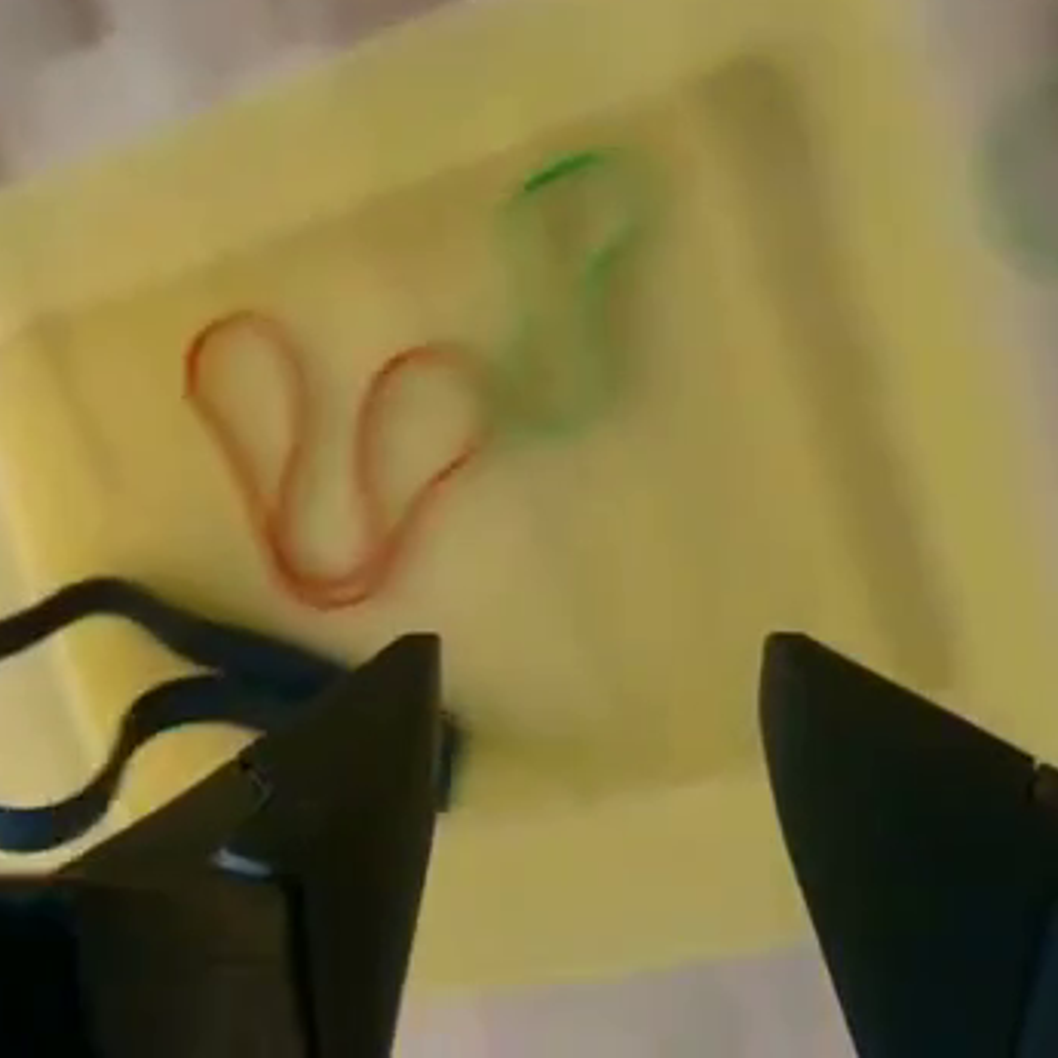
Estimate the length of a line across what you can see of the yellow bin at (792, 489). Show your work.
True size ≈ 25.0 cm
Opposite edges: (271, 89), (602, 974)
Size in pixels = √((602 - 271)² + (974 - 89)²) = 945 px
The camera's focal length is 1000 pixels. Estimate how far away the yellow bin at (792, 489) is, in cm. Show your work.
Distance from the camera = focal length · true size / size in pixels = 1000 · 25.0 / 945 = 26.5 cm
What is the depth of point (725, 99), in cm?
23.6
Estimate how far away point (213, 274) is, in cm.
26.4
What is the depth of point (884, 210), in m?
0.233
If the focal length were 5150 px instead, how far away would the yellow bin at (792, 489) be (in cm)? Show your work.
Distance from the camera = focal length · true size / size in pixels = 5150 · 25.0 / 945 = 136.2 cm
